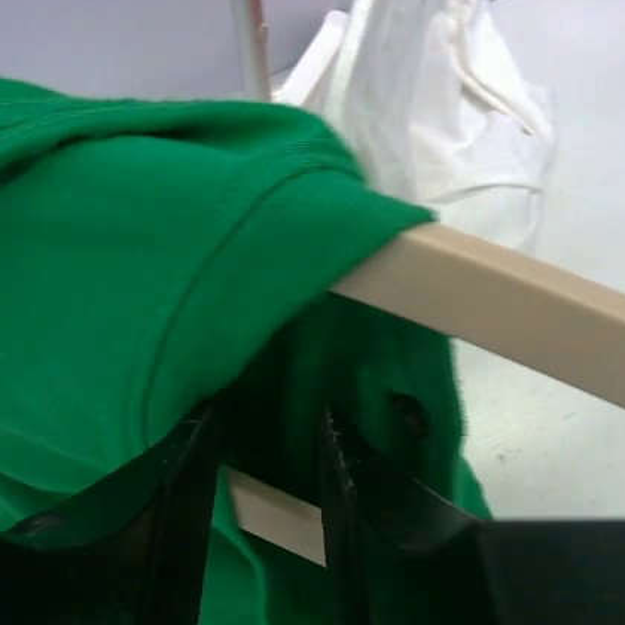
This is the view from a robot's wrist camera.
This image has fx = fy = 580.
From the wrist camera view, is the t-shirt at <45, 270> on the gripper's left side?

Yes

Is the gripper going to be short of the t-shirt at <45, 270> even after moving 3 cm in the direction it points?

No

